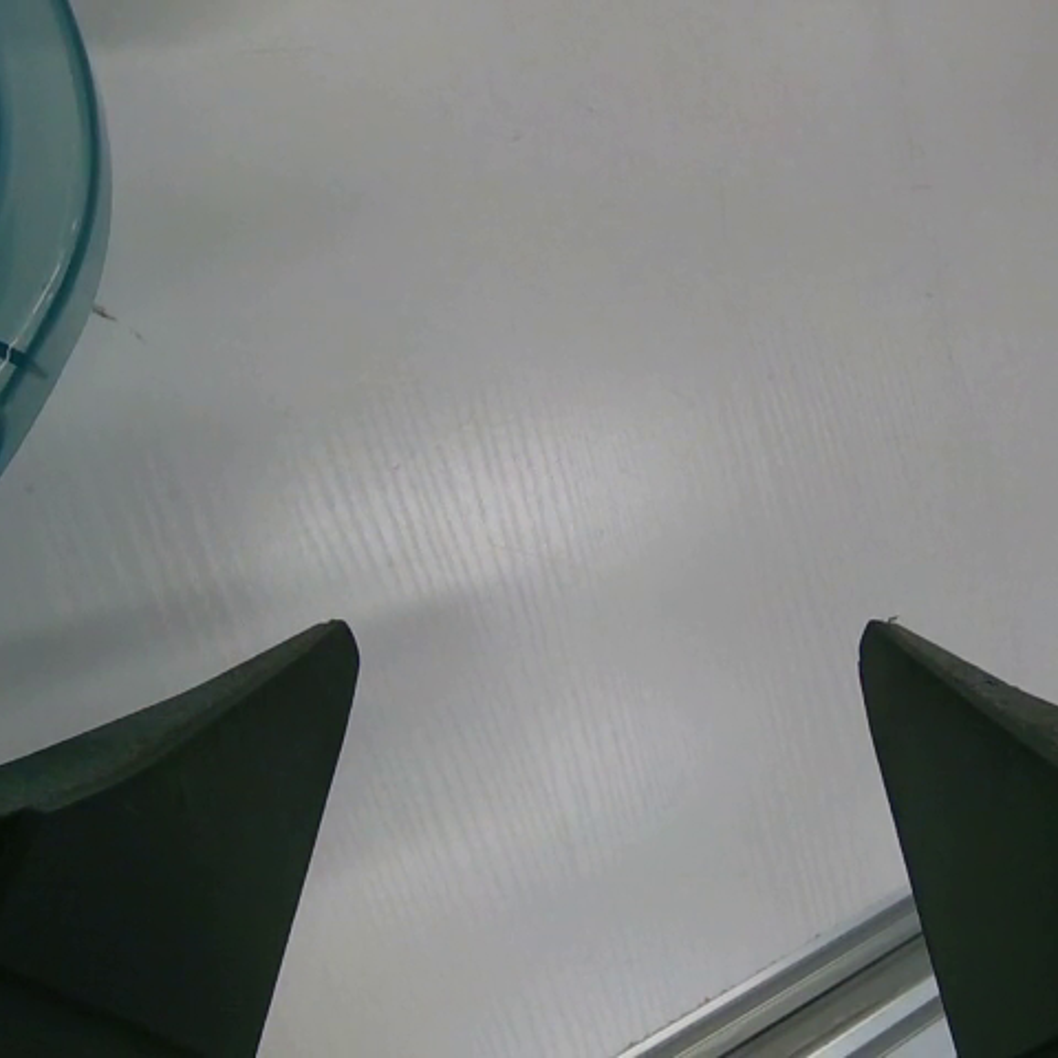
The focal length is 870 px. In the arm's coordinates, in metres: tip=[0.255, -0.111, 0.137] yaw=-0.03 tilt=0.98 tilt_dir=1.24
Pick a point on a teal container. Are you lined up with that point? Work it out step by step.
Teal container: at (3, 122)
Going straight down, the gripper lands at: (446, 609)
Gap right in the image ≈ -0.099 m
Gap up in the image ≈ 0.093 m
Image right, in the arm's axes = (cos(yaw), sin(yaw)) = (cos(-0.03), sin(-0.03)) = (1.000, -0.030)
Image up, in the arm's axes = (-sin(yaw), cos(yaw)) = (0.030, 1.000)
Move = gap right · image right + gap up · image up = -0.099 · (1.000, -0.030) + 0.093 · (0.030, 1.000) = (-0.096, 0.096) m
Goal = tip + move = (0.255, -0.111) + (-0.096, 0.096) = (0.159, -0.015) m
Length of the move = √((-0.096)² + 0.096²) = 0.136 m
Lined up (within 0.02 m)? 0.136 ≥ 0.02, so no
